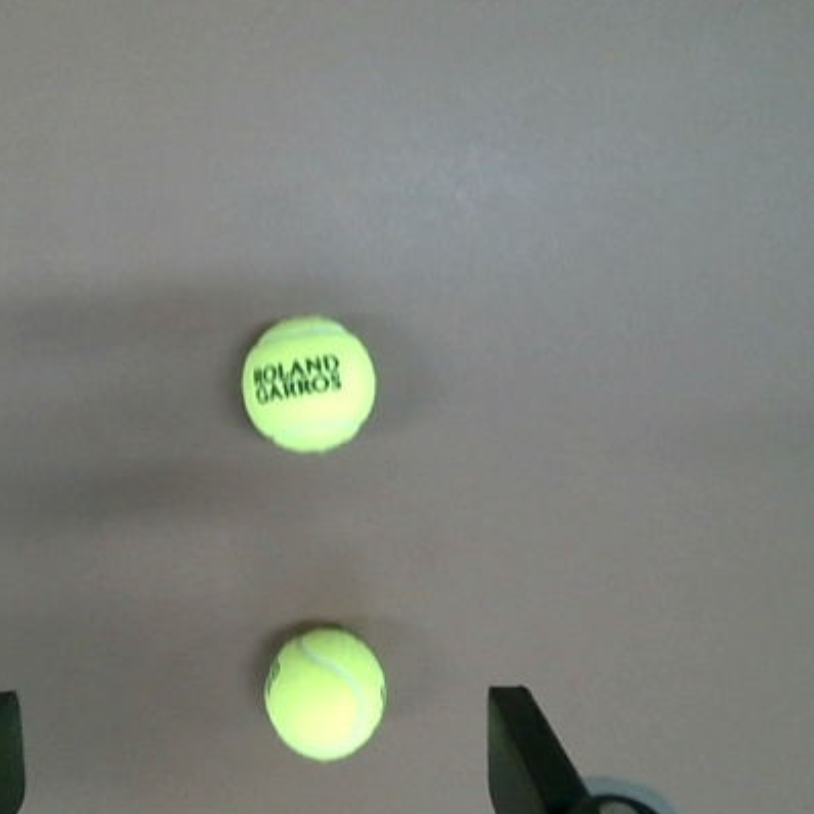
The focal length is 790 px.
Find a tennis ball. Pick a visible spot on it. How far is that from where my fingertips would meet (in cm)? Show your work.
Where the fingertips would meet: at (255, 702), depth ≈ 16.4 cm
Tennis ball: at (328, 677), depth ≈ 42.2 cm
Ahead = object depth − fingertip depth = 42.2 − 16.4 = 25.8 cm
Right of the fingertips ≈ 2.2 cm
Down from the fingertips ≈ 8.1 cm
Straight-line distance = √(ahead² + right² + down²) = √(25.8² + 2.2² + 8.1²) = 27.1 cm
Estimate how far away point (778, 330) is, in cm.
43.4
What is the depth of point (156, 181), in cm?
41.7
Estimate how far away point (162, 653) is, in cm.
47.2
